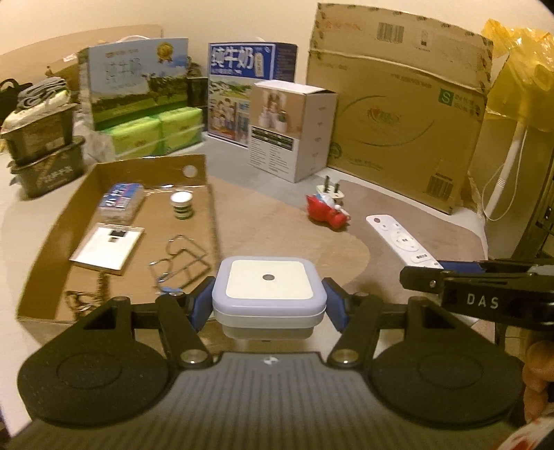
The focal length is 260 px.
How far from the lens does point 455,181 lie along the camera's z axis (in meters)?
0.430

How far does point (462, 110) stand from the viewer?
1.171ft

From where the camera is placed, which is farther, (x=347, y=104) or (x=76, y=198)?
(x=347, y=104)

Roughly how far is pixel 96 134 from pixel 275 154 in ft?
1.377

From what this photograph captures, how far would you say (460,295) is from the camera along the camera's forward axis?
0.113m

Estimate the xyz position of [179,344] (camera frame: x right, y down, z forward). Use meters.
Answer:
(-0.026, 0.036, 0.064)

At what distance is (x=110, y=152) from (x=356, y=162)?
1.806 ft

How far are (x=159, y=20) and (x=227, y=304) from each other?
2.098 meters

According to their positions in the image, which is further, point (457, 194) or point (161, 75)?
point (161, 75)

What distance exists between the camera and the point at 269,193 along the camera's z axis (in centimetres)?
47.4

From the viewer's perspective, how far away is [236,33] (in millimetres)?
1165

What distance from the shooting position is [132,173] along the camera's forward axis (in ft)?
1.376

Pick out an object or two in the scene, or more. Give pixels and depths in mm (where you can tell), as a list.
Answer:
- clear blue-labelled case [121,200]
- square white night light [269,293]: 120 mm
- open cardboard box [209,215]: 395 mm
- white plug [330,190]
- small striped pot [182,205]: 369 mm
- brown mat [287,238]: 373 mm

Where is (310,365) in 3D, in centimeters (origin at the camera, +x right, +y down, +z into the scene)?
(1.0, 3.7, 5.7)

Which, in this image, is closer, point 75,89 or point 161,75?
point 161,75

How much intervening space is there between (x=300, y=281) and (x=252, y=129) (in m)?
0.452

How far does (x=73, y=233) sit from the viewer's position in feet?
0.953

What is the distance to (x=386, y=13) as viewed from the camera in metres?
0.358
